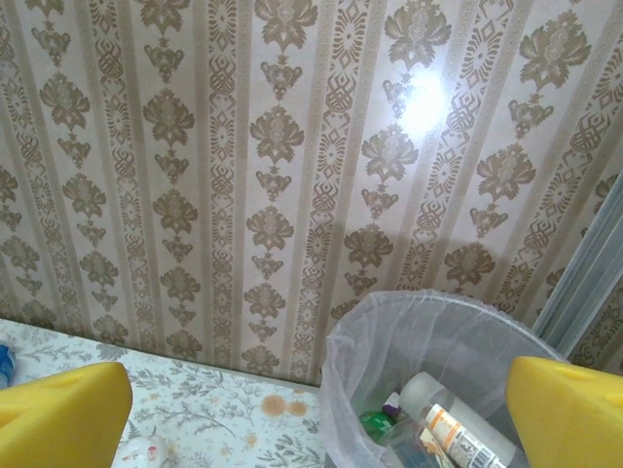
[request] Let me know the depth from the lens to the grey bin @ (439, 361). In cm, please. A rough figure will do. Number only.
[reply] 51
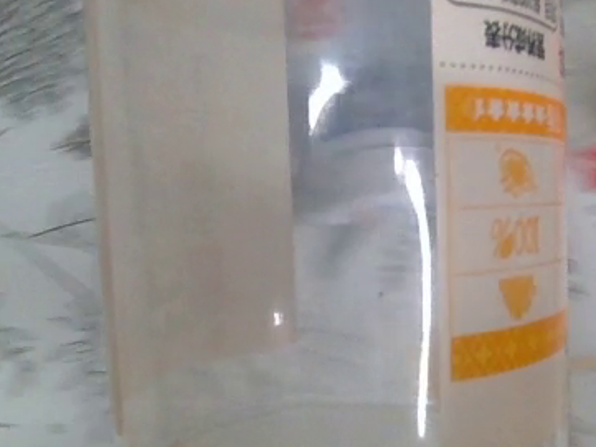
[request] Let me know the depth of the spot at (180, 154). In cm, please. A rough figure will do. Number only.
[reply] 8
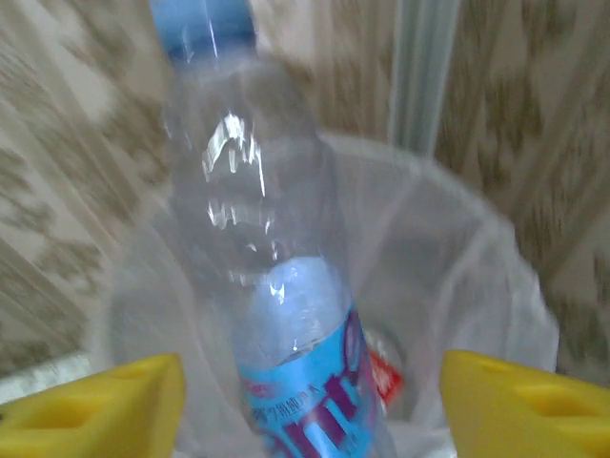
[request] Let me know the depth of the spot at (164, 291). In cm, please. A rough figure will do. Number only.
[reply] 27
